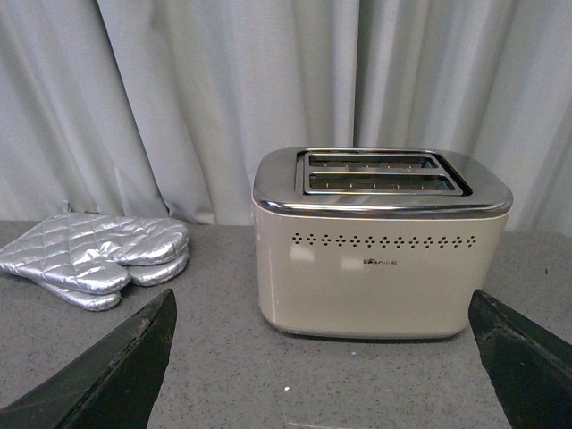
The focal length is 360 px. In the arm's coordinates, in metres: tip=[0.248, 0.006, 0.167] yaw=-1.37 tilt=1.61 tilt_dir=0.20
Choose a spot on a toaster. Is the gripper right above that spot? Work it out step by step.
Toaster: pixel (378, 239)
Spot straight below the gripper: below the image
Gap right in the image ~ 0.072 m
Gap up in the image ~ 0.200 m
Image right, in the arm's axes = (cos(yaw), sin(yaw)) = (cos(-1.37), sin(-1.37)) = (0.199, -0.980)
Image up, in the arm's axes = (-sin(yaw), cos(yaw)) = (0.980, 0.199)
Move = gap right * image right + gap up * image up = 0.072 * (0.199, -0.980) + 0.200 * (0.980, 0.199) = (0.210, -0.031) m
Goal = tip + move = (0.248, 0.006) + (0.210, -0.031) = (0.458, -0.025) m
Distance to move = sqrt(0.210**2 + (-0.031)**2) = 0.212 m
Lined up (within 0.02 m)? 0.212 >= 0.02, so no
